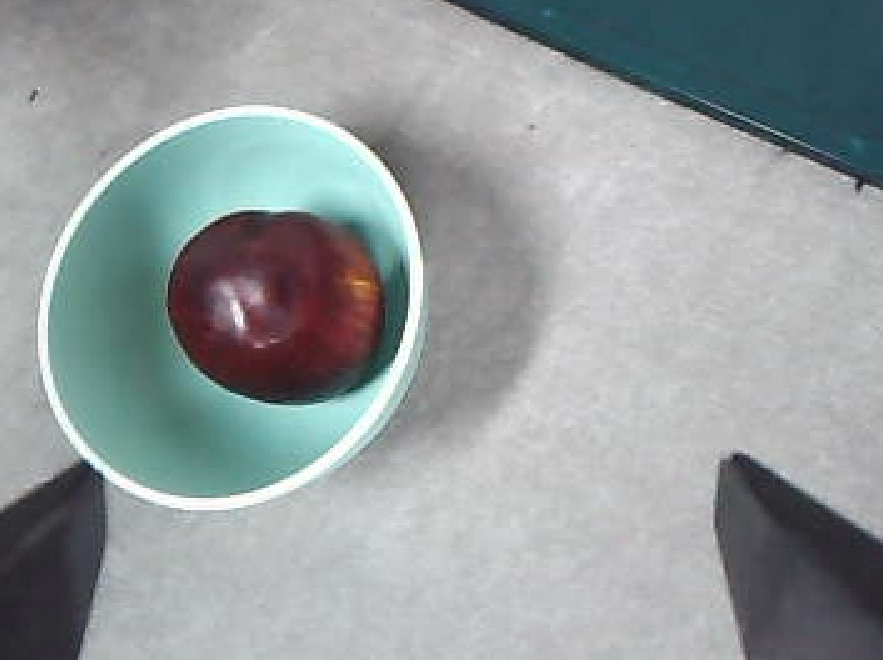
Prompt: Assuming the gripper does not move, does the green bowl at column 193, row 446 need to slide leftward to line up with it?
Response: no

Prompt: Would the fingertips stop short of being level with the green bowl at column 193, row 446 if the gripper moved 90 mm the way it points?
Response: yes

